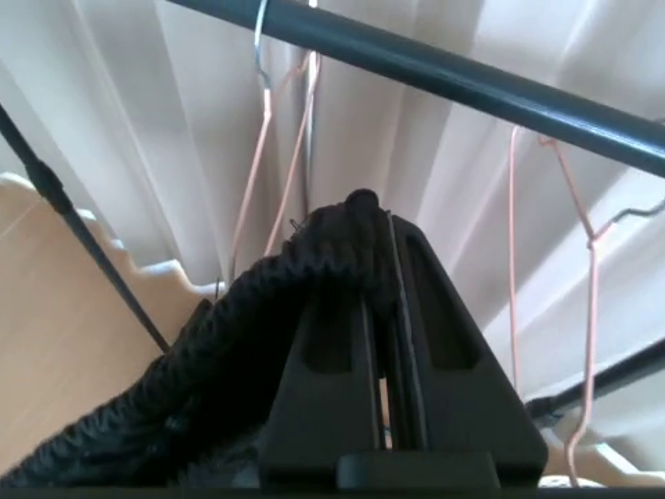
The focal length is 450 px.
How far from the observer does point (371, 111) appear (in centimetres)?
62.0

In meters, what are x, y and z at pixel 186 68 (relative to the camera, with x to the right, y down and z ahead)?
(-0.216, -0.267, 0.666)

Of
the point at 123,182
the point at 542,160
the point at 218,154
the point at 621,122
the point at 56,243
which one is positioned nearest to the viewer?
the point at 621,122

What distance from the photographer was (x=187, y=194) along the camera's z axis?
1.022 meters

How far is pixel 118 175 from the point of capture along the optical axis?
111.1cm

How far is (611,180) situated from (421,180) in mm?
238

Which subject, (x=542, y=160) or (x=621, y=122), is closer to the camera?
(x=621, y=122)

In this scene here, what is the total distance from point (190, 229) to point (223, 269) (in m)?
0.132

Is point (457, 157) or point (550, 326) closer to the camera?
point (457, 157)

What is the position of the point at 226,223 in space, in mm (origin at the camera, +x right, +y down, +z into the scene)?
(-235, -57, 1000)

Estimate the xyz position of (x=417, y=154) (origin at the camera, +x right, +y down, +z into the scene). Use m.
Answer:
(0.118, -0.132, 0.626)

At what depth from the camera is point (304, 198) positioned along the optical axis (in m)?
0.801

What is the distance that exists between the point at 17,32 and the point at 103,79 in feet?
0.528

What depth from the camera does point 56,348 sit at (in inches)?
53.19

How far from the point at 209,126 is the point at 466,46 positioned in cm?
45.4

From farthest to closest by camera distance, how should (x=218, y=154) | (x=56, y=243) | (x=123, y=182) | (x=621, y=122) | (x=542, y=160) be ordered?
(x=56, y=243)
(x=123, y=182)
(x=218, y=154)
(x=542, y=160)
(x=621, y=122)

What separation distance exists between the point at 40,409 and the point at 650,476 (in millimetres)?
1699

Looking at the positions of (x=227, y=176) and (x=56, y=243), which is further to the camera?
(x=56, y=243)

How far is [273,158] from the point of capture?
0.756m

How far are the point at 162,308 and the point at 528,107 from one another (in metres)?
1.412

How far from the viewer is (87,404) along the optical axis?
1260 millimetres

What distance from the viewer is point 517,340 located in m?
0.966

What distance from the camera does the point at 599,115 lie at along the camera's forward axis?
0.672 ft
